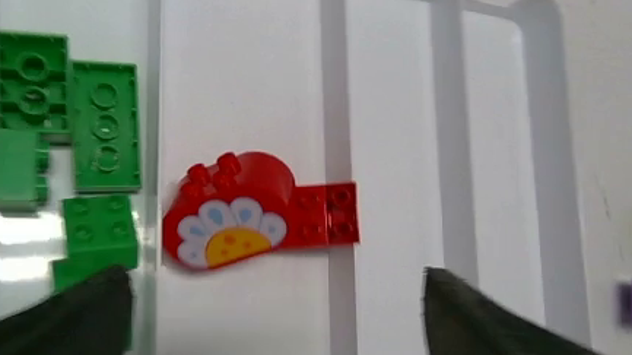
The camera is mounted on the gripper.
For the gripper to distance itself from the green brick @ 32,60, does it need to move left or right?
right

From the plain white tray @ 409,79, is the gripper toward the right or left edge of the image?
left

